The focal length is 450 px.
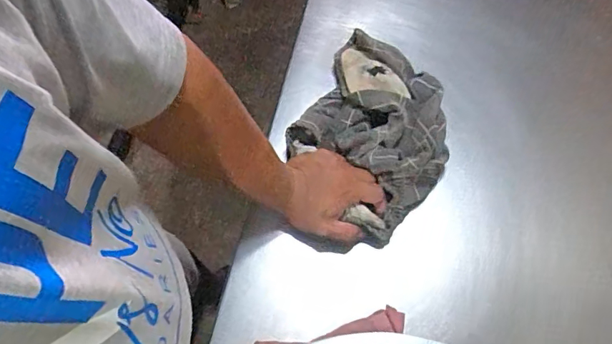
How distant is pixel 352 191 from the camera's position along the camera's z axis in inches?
21.51

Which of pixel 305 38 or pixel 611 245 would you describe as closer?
pixel 305 38

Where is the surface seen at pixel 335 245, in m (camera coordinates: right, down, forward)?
(0.036, 0.090, 0.558)

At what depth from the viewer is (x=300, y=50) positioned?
2.318ft

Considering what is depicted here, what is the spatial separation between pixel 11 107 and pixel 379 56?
526mm

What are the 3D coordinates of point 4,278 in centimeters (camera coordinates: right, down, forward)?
(-12.7, 4.5, 19.1)

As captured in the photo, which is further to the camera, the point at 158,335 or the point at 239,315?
the point at 239,315

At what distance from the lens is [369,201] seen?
556mm

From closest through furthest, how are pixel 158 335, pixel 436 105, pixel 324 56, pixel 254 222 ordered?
pixel 158 335 < pixel 254 222 < pixel 436 105 < pixel 324 56

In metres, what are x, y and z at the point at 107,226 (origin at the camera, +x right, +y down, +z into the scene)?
(-0.132, 0.036, 0.303)

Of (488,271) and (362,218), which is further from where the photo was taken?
(488,271)

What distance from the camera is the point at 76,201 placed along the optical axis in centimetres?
24.8

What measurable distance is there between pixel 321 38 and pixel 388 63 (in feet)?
0.490

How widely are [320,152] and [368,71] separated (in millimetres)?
143

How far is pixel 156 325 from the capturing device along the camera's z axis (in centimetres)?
32.6

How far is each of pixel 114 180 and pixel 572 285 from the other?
1.094 metres

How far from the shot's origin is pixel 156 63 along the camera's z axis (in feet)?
1.032

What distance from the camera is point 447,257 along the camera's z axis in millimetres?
1126

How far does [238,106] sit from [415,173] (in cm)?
25.9

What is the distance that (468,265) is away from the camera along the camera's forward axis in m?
1.081

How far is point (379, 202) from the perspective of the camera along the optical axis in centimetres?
56.0

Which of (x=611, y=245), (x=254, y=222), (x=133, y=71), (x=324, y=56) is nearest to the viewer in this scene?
(x=133, y=71)

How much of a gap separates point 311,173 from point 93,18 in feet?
1.069
